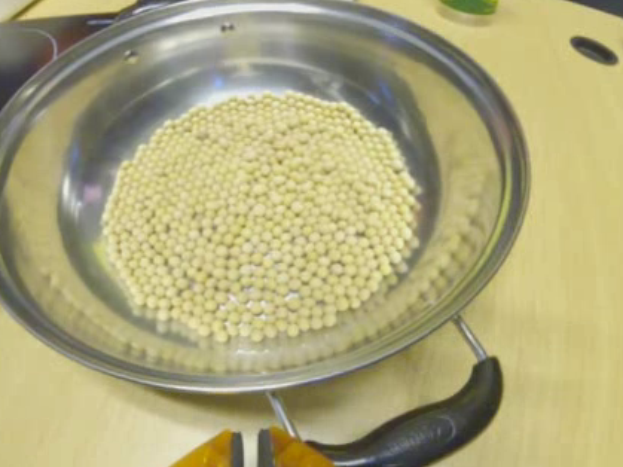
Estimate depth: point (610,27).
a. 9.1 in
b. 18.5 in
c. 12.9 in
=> b
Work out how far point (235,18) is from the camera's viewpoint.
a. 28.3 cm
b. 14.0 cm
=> a
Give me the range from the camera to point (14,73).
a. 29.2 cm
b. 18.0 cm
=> a
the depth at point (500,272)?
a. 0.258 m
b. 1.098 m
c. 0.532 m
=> a
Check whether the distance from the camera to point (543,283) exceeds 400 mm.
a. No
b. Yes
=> a
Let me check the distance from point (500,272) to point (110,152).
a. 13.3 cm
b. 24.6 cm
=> b
